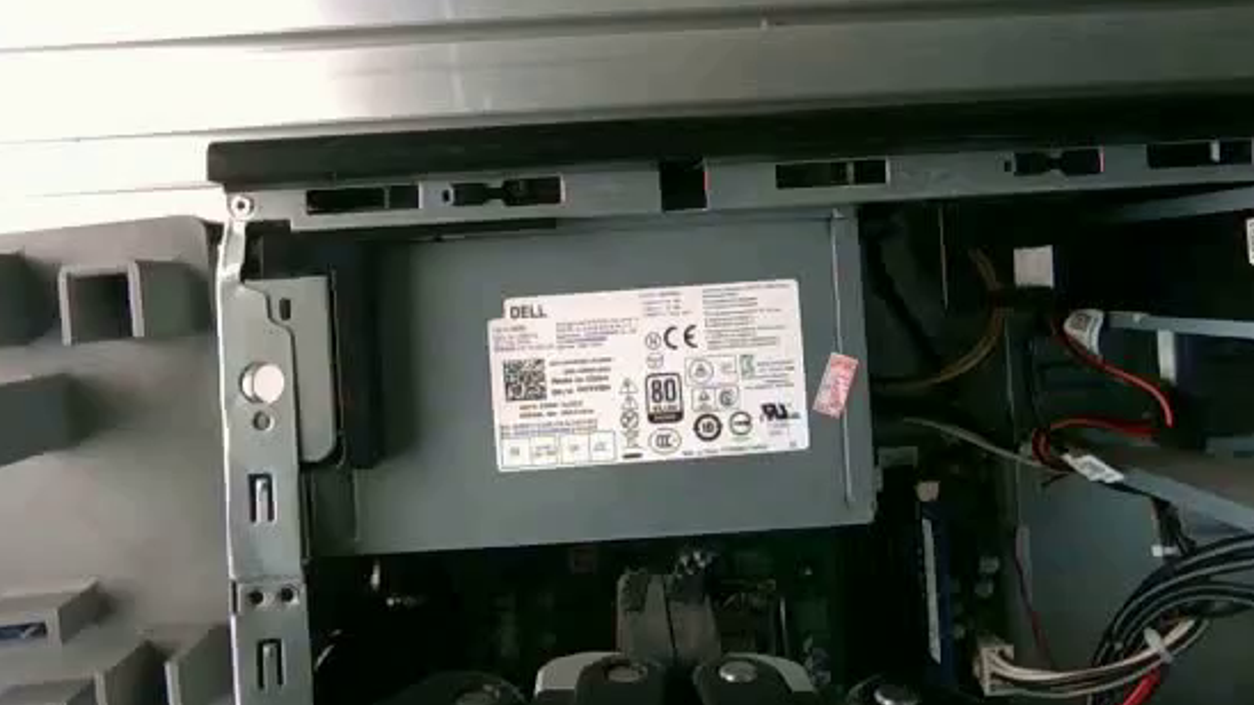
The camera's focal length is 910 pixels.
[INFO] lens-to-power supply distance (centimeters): 22.4
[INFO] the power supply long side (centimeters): 11.9
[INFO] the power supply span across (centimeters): 7.7
